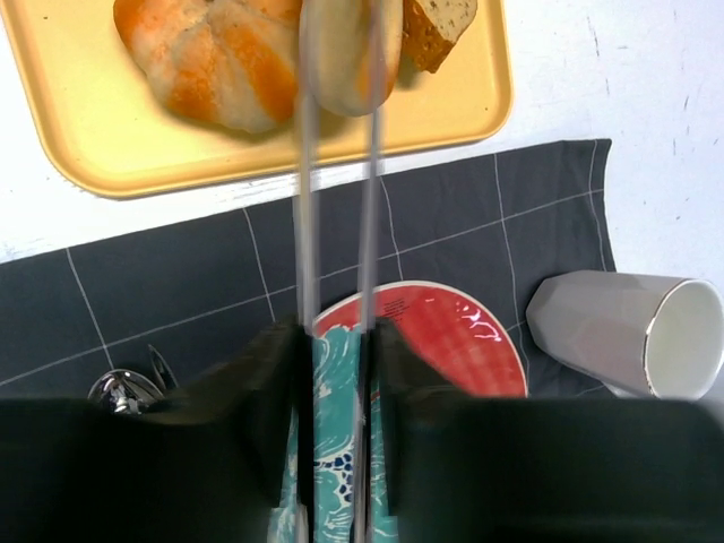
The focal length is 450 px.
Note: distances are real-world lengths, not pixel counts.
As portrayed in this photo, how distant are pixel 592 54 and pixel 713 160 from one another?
18.9cm

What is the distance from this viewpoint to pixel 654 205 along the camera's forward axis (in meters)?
0.417

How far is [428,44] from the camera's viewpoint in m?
0.261

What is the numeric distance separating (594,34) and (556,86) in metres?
0.063

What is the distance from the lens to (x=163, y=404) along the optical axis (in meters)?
0.075

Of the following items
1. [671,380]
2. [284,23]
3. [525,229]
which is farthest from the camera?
[525,229]

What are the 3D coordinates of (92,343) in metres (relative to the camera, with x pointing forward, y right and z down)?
(0.250, -0.148, 0.038)

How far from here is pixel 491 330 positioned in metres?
0.328

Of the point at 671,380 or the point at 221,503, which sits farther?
the point at 671,380

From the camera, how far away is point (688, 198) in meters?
0.434

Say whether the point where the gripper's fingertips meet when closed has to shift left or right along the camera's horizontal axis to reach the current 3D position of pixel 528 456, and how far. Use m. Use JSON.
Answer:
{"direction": "right", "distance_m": 0.018}

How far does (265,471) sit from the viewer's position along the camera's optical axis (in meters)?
0.085

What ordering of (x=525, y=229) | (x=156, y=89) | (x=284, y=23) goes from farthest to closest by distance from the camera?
(x=525, y=229)
(x=156, y=89)
(x=284, y=23)

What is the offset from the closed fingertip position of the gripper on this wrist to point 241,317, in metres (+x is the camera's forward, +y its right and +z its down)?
(0.131, -0.065, 0.009)

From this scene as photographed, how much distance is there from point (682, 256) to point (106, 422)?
0.534 meters

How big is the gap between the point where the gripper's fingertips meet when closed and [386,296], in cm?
14.6

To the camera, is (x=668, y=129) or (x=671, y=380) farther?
(x=668, y=129)

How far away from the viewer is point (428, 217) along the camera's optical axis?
1.064ft

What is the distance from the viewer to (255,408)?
0.254 feet

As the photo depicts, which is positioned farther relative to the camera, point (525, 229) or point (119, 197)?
point (525, 229)

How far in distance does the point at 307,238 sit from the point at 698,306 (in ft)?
0.854

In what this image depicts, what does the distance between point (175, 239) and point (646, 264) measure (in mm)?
416

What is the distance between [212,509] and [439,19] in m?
0.275

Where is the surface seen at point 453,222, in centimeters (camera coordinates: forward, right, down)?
(33.3, 7.5, -4.0)

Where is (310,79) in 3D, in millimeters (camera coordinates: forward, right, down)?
(225, -22, -100)

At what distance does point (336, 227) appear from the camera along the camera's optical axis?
0.299 meters

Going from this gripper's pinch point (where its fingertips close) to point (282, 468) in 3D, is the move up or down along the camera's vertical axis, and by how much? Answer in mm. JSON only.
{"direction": "down", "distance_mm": 29}
